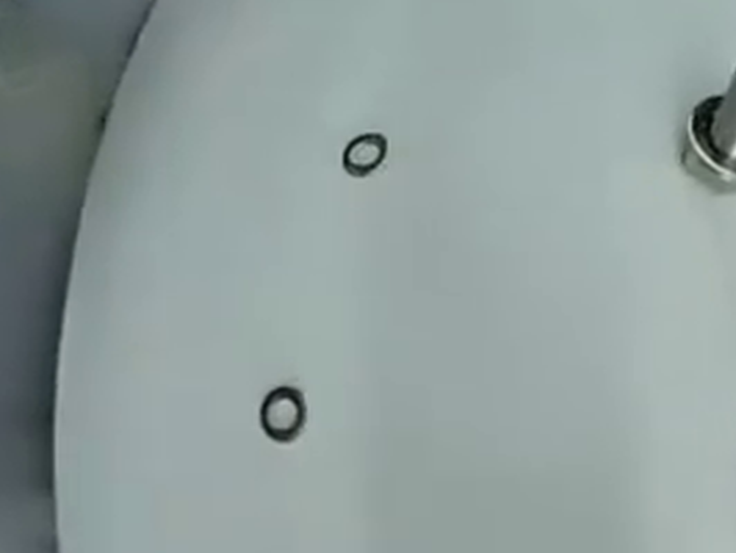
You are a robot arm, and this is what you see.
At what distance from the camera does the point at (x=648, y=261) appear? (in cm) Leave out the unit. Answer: 18.1
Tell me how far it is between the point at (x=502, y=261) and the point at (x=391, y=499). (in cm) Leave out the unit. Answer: 8.7
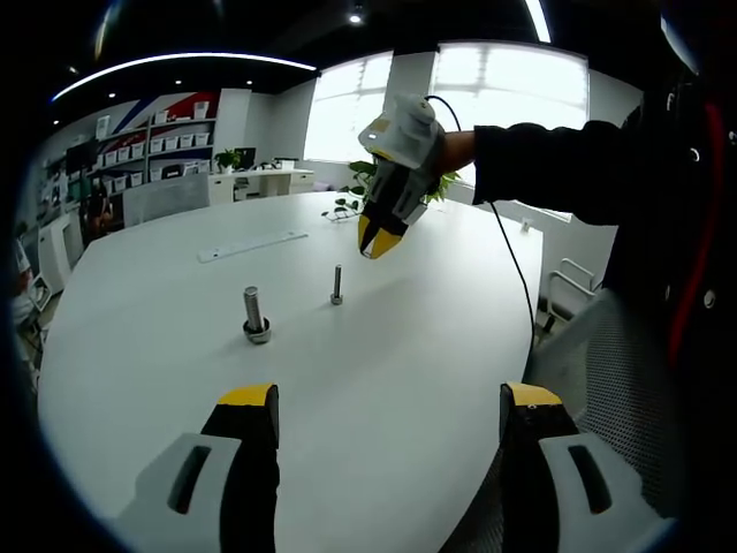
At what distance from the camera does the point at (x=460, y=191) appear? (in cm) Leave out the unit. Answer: 220.3
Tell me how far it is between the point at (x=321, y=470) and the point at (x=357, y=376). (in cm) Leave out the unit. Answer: 11.4
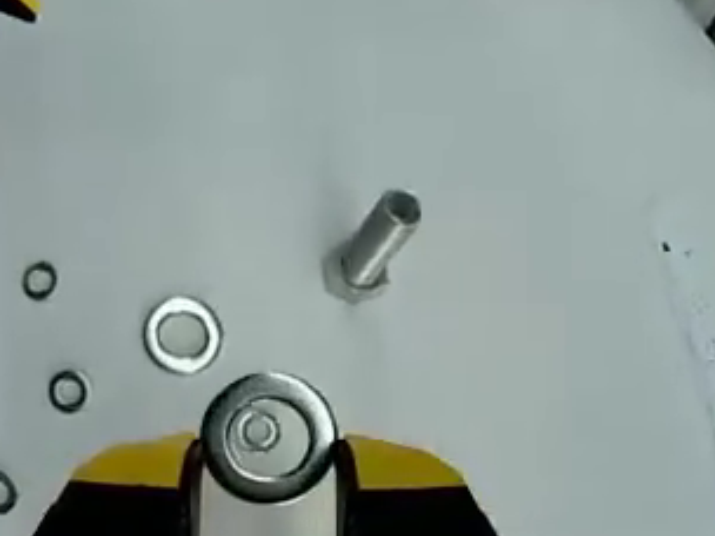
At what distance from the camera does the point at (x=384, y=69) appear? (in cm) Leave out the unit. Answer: 32.7
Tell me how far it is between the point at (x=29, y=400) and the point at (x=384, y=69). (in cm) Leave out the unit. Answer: 29.5
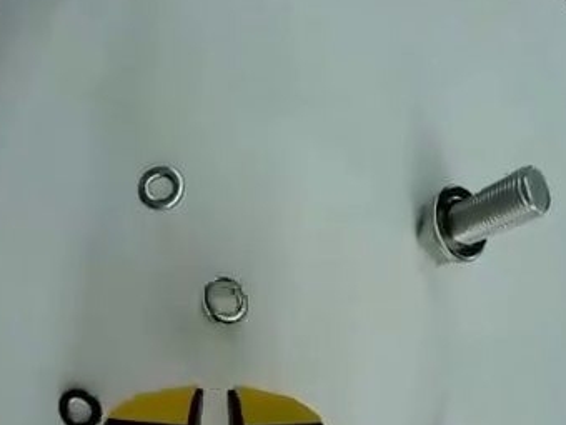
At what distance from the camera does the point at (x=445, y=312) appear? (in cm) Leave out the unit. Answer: 15.4
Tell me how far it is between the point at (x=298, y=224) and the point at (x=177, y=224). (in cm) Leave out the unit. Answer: 5.1
